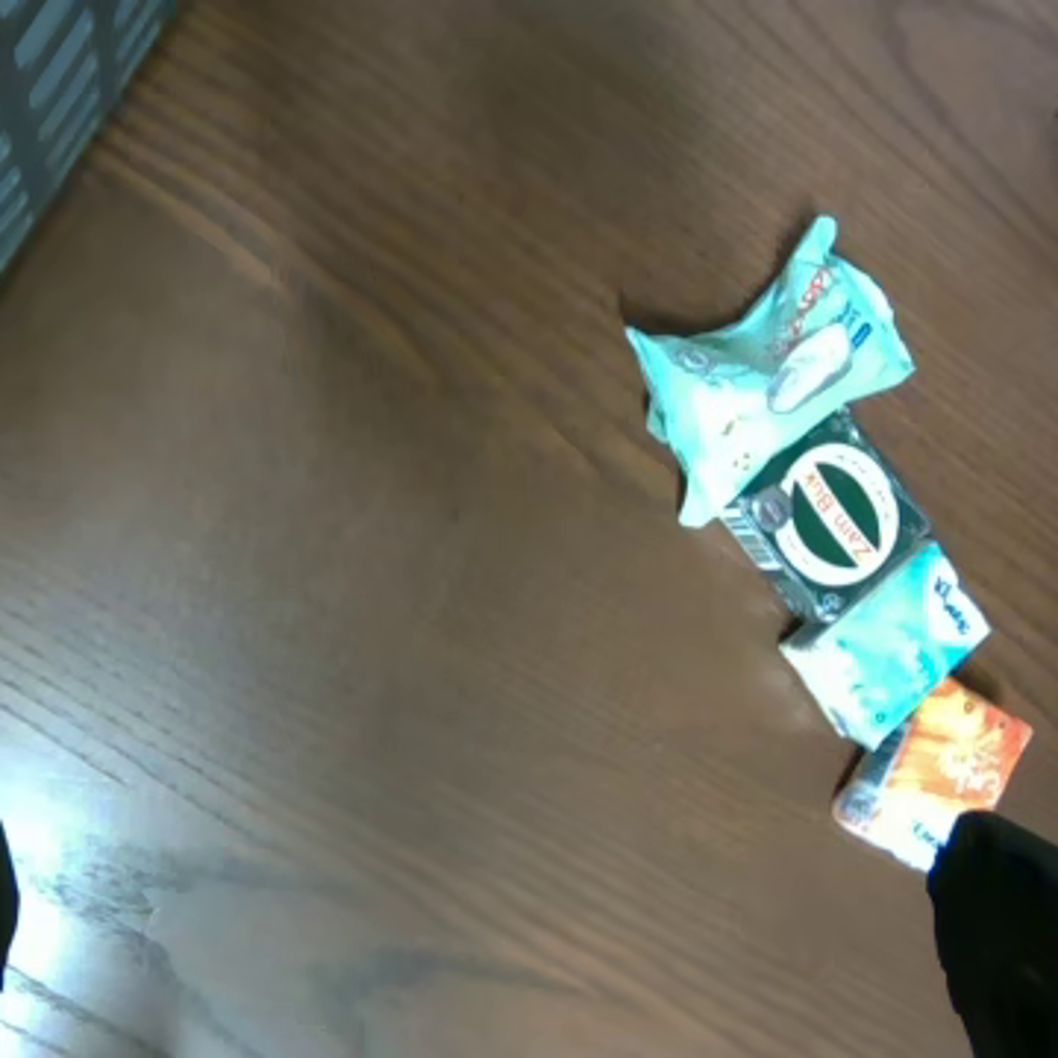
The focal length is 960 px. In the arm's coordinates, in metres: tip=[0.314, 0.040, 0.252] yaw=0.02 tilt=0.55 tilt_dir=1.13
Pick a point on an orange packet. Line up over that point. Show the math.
Orange packet: at (933, 777)
Going straight down, the gripper lands at: (271, 644)
Gap right in the image ≈ 0.260 m
Gap up in the image ≈ -0.054 m
Image right, in the arm's axes = (cos(yaw), sin(yaw)) = (cos(0.02), sin(0.02)) = (1.000, 0.020)
Image up, in the arm's axes = (-sin(yaw), cos(yaw)) = (-0.020, 1.000)
Move = gap right × image right + gap up × image up = 0.260 × (1.000, 0.020) + (-0.054) × (-0.020, 1.000) = (0.261, -0.049) m
Target = tip + move = (0.314, 0.040) + (0.261, -0.049) = (0.575, -0.009) m
Distance to move = √(0.261² + (-0.049)²) = 0.266 m
Already lined up (within 0.02 m)? 0.266 ≥ 0.02, so no
